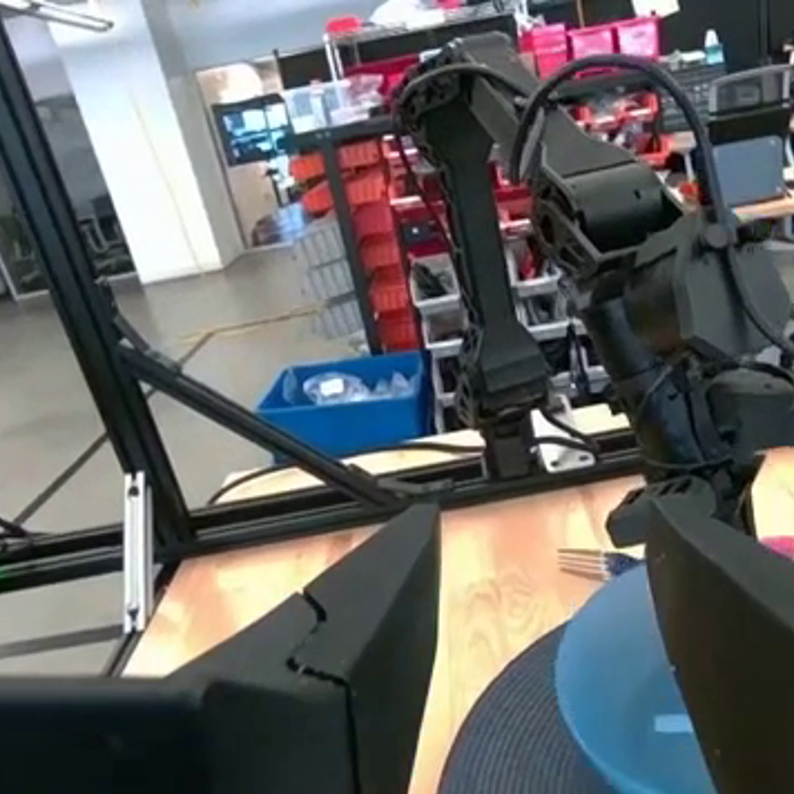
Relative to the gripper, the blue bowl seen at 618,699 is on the right.
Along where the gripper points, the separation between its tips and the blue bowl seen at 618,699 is 0.25 m.
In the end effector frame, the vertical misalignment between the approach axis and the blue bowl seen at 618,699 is 0.27 m down.
